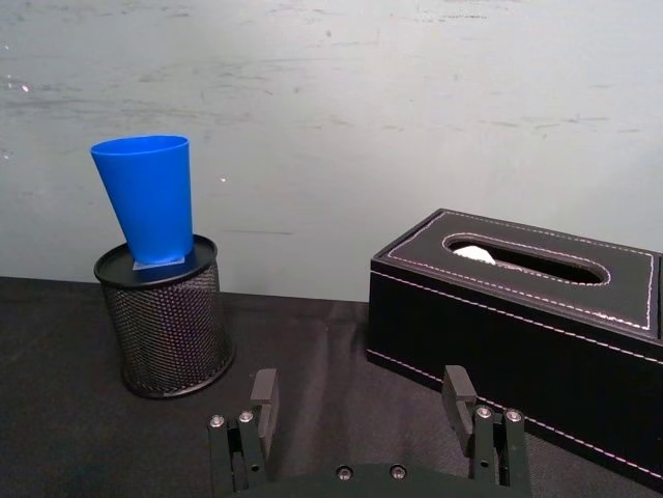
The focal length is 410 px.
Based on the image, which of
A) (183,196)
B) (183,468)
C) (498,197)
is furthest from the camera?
(498,197)

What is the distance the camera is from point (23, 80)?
0.647 metres

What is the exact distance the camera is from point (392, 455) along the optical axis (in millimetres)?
253

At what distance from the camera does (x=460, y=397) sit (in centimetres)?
14.5

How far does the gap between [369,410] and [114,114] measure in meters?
0.613

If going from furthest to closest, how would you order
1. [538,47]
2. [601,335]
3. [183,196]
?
[538,47], [183,196], [601,335]

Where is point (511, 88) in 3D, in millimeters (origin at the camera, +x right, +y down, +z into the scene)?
(237, -211, 532)

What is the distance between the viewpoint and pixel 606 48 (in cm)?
49.4

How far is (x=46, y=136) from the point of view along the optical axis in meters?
0.685

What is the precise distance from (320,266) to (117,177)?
473mm

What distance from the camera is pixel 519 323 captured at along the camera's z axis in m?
0.240

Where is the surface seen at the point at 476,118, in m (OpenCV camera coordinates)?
(0.199, -0.179, 0.556)

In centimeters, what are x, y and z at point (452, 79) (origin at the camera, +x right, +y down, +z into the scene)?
(16.1, -22.6, 53.9)

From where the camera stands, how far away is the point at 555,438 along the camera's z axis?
10.04 inches

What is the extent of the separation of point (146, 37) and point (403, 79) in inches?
14.73

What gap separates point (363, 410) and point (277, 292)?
0.479 metres

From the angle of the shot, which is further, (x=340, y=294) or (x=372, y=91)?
(x=340, y=294)

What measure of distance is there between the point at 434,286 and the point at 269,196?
0.444 m

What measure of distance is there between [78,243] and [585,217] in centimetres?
87.7

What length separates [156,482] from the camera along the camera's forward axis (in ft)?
0.787

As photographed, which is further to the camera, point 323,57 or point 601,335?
point 323,57

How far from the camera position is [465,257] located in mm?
290

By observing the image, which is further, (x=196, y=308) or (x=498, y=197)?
(x=498, y=197)
